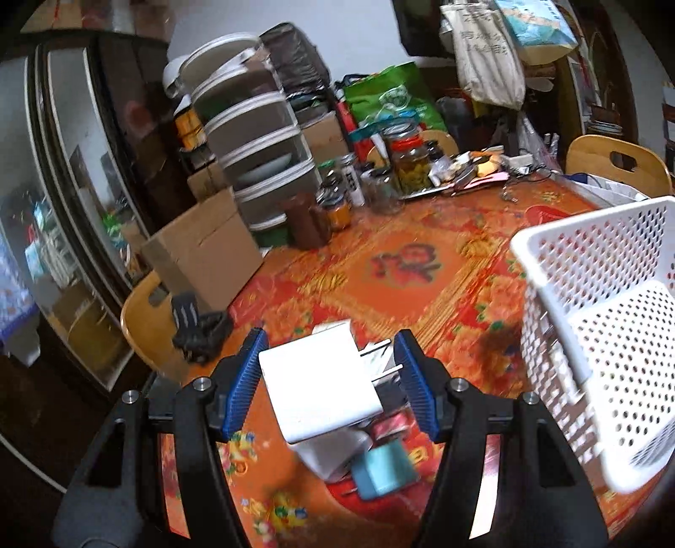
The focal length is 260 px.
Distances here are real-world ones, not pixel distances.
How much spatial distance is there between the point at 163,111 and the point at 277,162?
997 mm

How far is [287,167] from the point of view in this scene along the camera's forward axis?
652 mm

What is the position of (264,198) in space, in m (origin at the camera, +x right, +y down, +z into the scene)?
(-0.173, -0.176, 0.648)

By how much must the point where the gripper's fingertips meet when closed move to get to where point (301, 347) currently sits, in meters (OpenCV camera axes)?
(-0.012, 0.001, -0.022)

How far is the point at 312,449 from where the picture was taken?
0.182 metres

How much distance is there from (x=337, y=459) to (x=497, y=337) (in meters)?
0.213

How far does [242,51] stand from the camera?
1.487 feet

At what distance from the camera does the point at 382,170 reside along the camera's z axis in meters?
0.576

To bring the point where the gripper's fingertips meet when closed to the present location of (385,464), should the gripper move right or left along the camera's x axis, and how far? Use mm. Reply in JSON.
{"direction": "right", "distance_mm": 42}

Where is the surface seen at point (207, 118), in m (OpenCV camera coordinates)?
(-0.325, -0.392, 0.550)

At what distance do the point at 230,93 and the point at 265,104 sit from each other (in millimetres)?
106

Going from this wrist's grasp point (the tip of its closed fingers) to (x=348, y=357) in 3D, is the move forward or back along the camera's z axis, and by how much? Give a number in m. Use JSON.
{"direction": "back", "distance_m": 0.026}

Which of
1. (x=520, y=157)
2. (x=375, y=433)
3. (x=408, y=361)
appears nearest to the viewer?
(x=408, y=361)

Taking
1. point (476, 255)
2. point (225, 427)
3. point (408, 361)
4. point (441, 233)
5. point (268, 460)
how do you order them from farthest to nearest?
point (441, 233) > point (476, 255) > point (268, 460) > point (408, 361) > point (225, 427)

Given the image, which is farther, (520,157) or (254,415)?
(520,157)

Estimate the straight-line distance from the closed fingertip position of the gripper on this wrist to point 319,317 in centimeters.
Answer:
26.7

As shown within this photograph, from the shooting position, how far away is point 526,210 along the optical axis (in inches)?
16.12

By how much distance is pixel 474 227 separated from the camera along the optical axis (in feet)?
1.433

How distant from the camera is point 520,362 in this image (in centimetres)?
20.2

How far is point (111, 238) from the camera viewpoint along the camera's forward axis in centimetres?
136.0

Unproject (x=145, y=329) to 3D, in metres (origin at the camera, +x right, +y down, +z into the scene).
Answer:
(-0.461, 0.158, 0.512)

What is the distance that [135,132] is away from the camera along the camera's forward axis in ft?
2.805

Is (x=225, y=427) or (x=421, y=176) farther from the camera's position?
(x=421, y=176)

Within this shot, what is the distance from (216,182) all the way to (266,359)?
1159 millimetres

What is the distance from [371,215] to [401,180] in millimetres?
129

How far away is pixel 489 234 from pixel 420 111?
0.841 metres

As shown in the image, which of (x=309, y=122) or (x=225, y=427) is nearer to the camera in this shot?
(x=225, y=427)
